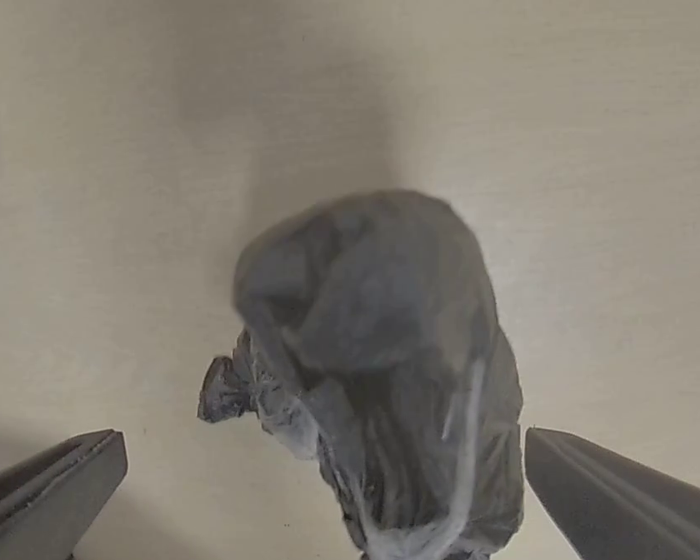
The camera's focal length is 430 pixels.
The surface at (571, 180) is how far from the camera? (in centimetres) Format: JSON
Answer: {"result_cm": 20.0}
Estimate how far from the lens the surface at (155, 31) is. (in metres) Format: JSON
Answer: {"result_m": 0.187}
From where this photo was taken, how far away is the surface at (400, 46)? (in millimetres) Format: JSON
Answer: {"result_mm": 185}
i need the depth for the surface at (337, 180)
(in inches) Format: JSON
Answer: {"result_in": 8.1}
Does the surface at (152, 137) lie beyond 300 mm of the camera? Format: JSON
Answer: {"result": false}
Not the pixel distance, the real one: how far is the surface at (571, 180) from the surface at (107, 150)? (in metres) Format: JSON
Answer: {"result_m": 0.244}
